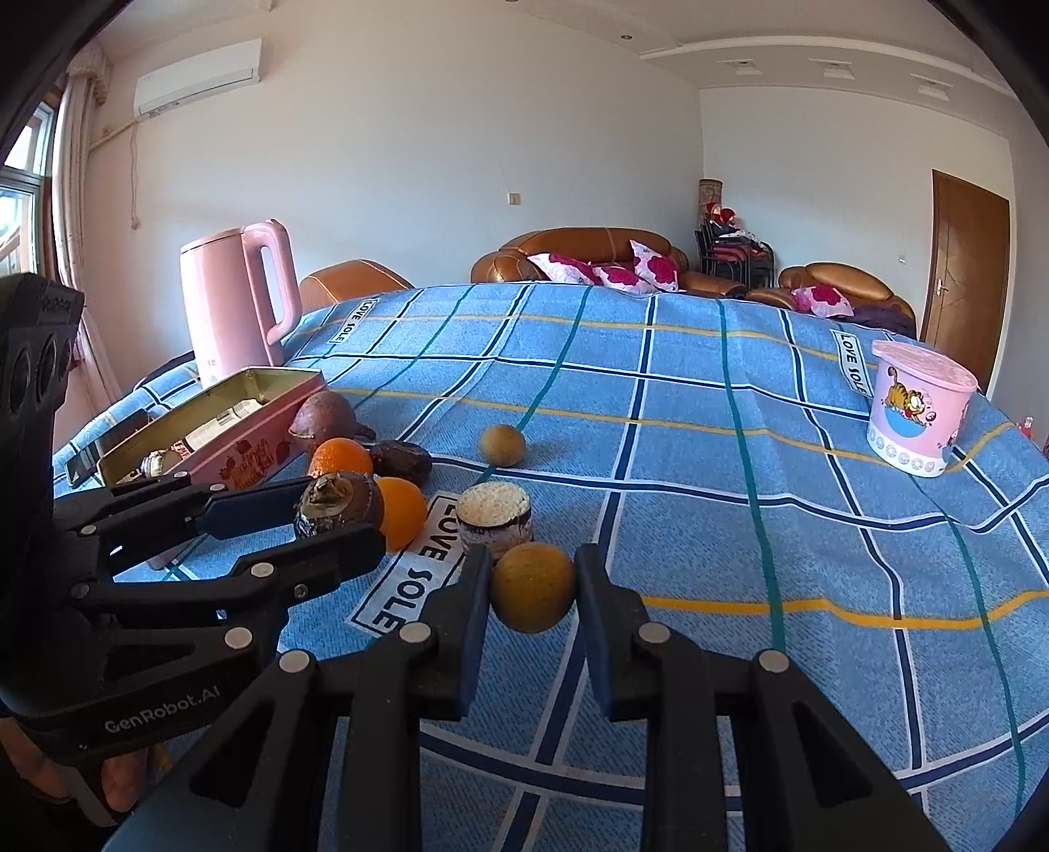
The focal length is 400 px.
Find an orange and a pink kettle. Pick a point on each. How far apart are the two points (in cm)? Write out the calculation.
Orange: at (402, 498), depth ≈ 18.2 cm
Pink kettle: at (235, 332), depth ≈ 40.6 cm
Gap in the image plane ≈ 37.0 cm
Depth gap = 40.6 - 18.2 = 22.4 cm
Straight-line distance = √(gap in the image plane² + depth gap²) = √(37.0² + 22.4²) = 43.3 cm
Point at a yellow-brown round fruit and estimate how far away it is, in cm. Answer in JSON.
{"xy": [533, 580], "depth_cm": 10.5}
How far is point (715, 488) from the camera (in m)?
0.209
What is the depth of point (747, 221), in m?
3.256
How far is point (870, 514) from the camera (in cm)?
17.9
